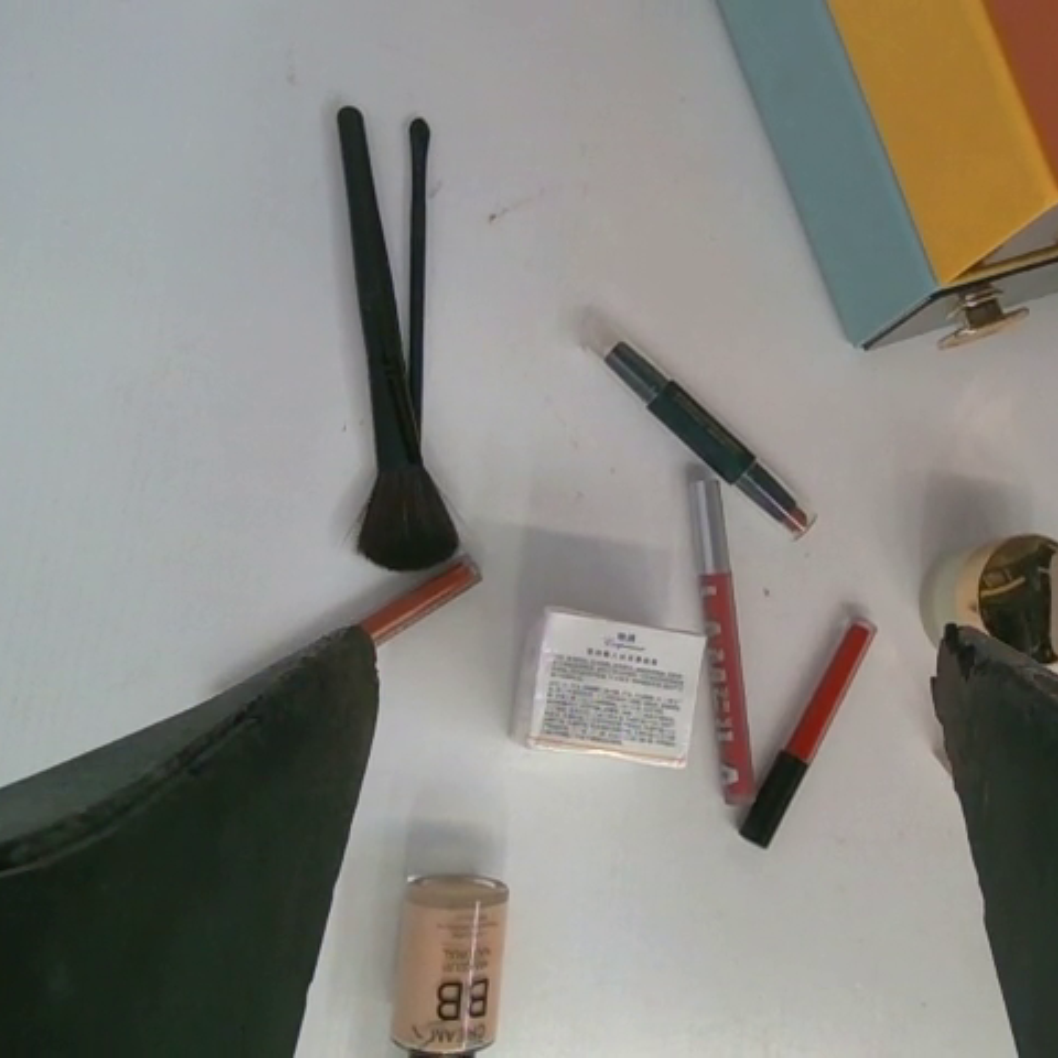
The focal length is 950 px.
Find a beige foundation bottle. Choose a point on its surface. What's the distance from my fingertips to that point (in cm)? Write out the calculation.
Where the fingertips would meet: at (654, 646), depth ≈ 14.9 cm
Beige foundation bottle: at (448, 986), depth ≈ 31.8 cm
Forward = object depth - fingertip depth = 31.8 - 14.9 = 16.9 cm
Right of the fingertips ≈ -7.1 cm
Down from the fingertips ≈ 13.5 cm
Total distance = √(forward² + right² + down²) = √(16.9² + (-7.1)² + 13.5²) = 22.8 cm
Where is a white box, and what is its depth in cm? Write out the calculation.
Position in the image: (609, 671)
Opposite edges: (524, 675), (696, 700)
Span in pixels = √((696 - 524)² + (700 - 675)²) = 174 px
Physical span ≈ 6.1 cm
Depth = focal length × physical span / span in pixels = 950 × 6.1 / 174 = 33.3 cm
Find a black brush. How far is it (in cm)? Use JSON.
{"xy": [408, 530], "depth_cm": 35.6}
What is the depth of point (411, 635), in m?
0.36
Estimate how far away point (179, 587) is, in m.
0.35
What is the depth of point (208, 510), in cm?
35.3
